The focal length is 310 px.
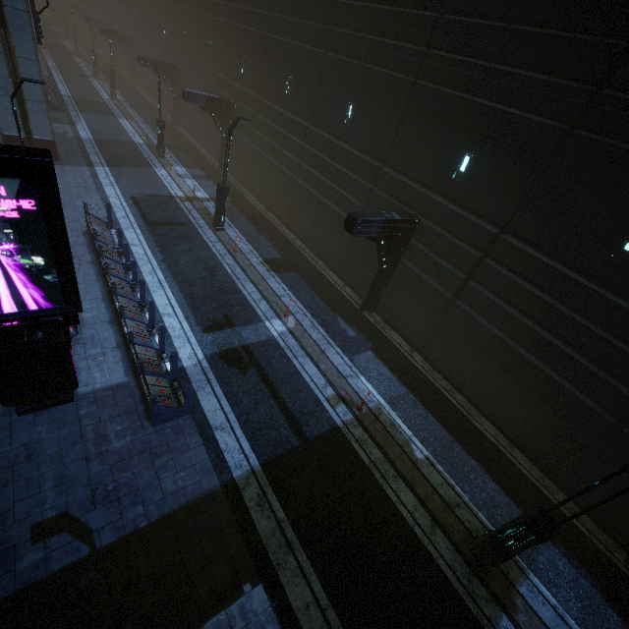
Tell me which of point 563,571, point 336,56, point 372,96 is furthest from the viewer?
point 336,56

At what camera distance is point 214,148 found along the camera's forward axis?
1069 inches

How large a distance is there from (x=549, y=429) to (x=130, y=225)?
19.4 meters

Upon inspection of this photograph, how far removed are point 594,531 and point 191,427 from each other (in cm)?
1254

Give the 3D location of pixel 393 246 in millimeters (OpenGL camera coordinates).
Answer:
(3223, 2783, -12812)

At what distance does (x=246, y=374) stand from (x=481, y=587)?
27.3ft

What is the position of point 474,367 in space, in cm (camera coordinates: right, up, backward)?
(623, -205, -1227)

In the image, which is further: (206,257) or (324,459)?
(206,257)

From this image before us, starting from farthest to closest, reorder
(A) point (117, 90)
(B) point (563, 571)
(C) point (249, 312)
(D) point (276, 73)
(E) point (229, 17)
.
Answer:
(A) point (117, 90), (E) point (229, 17), (D) point (276, 73), (C) point (249, 312), (B) point (563, 571)

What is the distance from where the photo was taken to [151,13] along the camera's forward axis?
110 ft

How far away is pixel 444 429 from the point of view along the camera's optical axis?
1109 cm

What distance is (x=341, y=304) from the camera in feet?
50.4

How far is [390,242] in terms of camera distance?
1252cm

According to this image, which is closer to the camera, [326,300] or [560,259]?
[560,259]

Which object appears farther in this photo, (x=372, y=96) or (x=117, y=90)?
(x=117, y=90)

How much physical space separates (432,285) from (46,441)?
42.8ft

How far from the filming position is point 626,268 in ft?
27.8

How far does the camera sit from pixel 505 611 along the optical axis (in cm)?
738

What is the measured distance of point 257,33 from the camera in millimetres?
19234

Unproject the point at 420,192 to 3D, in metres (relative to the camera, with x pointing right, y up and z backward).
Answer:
(4.22, 4.89, -12.56)

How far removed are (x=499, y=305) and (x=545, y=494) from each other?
6305 millimetres

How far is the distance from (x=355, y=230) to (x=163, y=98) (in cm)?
3720

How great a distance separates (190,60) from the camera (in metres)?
27.5
